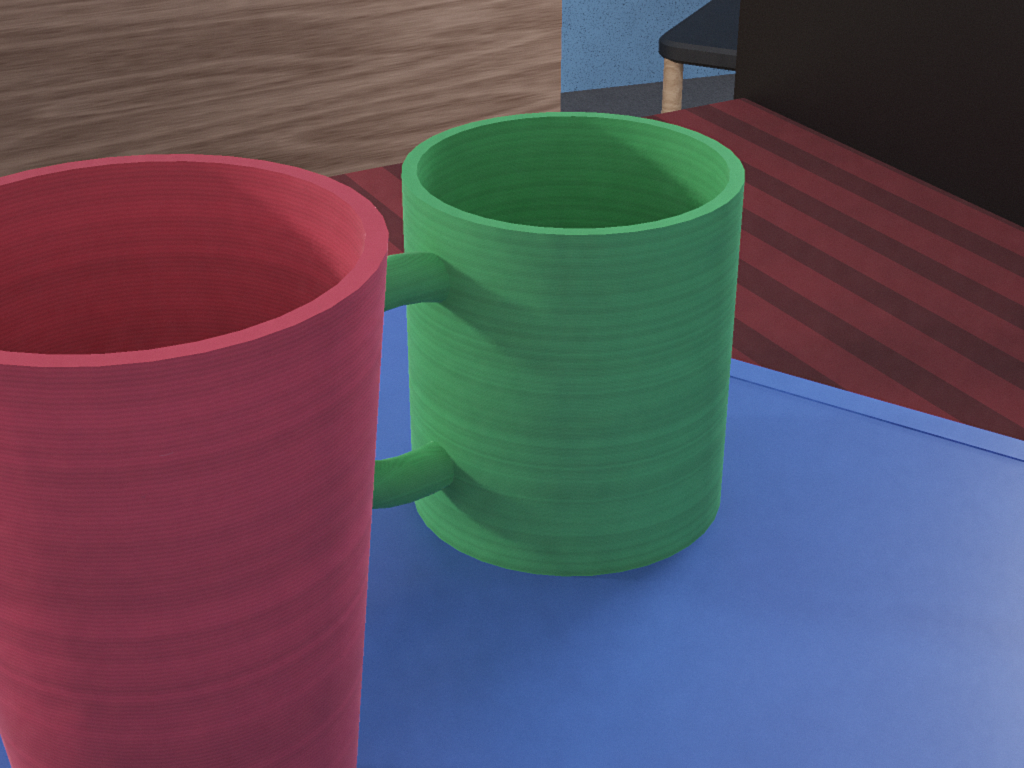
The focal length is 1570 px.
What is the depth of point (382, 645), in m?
0.304
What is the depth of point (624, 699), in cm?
29.0
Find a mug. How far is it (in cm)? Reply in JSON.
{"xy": [566, 338], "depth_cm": 29.8}
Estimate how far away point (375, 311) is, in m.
0.200
